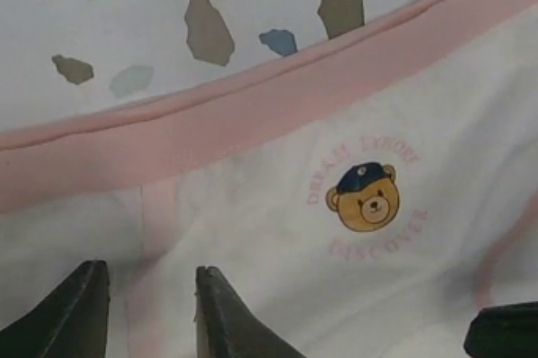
- Would the underwear at (447,161) be cut away before the middle if you cropped the photo bit by bit from its right side?
- yes
- If a conveyor moved the underwear at (447,161) sideways until it reached the gripper, would it carry the underwear at (447,161) left or right in the camera image?
- left
